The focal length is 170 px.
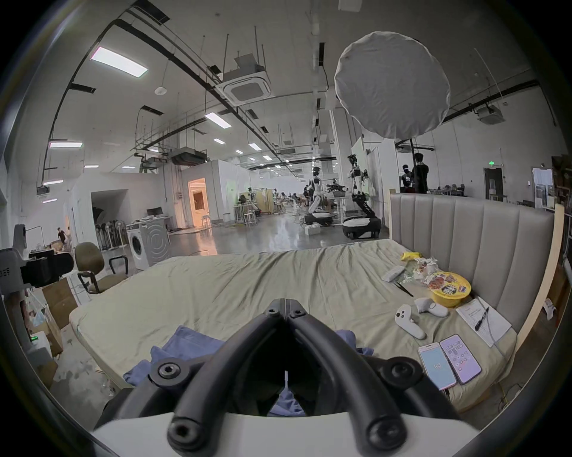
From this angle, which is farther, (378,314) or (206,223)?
(206,223)

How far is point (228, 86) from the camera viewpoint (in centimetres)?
242.1

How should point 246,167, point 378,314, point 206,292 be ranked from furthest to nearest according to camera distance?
point 246,167 → point 206,292 → point 378,314

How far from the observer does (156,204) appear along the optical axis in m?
6.209

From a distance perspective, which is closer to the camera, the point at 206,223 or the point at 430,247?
the point at 430,247

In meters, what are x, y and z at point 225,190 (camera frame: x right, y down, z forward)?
(-2.742, -1.702, 7.164)

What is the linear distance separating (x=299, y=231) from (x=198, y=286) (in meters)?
3.448

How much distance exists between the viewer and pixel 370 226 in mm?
2681

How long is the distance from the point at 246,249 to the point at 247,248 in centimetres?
4.3

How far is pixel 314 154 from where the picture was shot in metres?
7.360

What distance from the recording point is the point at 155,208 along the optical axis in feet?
19.963

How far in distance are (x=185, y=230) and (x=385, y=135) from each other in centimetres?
742.3

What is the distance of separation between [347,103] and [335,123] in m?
5.436

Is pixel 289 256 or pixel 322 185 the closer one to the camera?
pixel 289 256

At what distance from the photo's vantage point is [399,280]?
60.6 centimetres

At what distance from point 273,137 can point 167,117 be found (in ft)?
16.807

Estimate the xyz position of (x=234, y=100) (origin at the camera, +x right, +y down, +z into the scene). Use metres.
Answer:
(-1.158, -2.880, 2.979)

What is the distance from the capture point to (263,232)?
4627 mm

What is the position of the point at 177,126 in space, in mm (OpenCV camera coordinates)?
(-4870, -4554, 5626)

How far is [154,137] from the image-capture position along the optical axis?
18.331ft

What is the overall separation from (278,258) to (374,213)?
2.419m

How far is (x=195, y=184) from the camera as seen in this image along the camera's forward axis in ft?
23.394

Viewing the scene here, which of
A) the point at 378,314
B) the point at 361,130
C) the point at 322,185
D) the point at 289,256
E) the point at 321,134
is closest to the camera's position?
the point at 378,314
